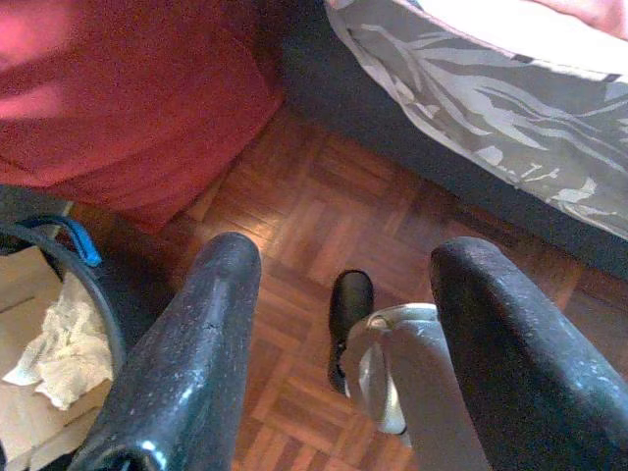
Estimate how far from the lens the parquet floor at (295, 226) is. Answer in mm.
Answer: 648 millimetres
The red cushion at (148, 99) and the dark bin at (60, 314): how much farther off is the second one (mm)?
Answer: 99 millimetres
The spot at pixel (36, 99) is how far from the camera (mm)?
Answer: 280 millimetres
